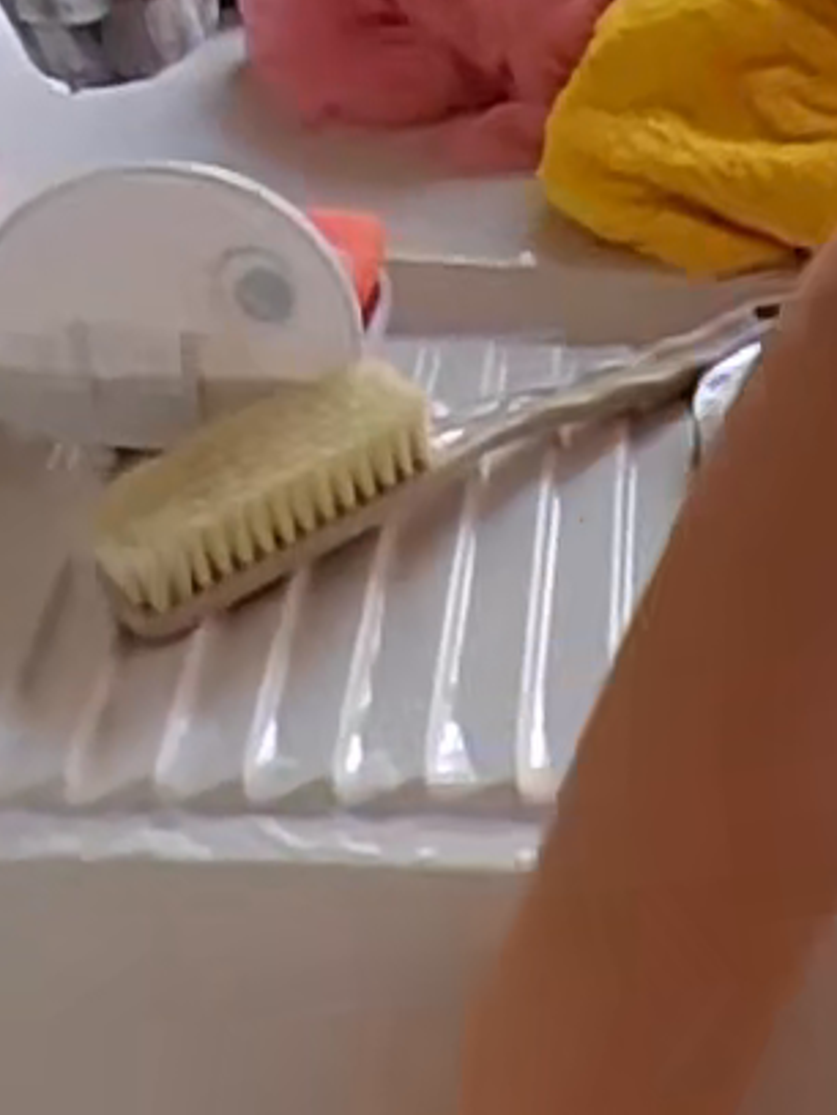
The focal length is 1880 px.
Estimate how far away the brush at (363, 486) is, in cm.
51.0
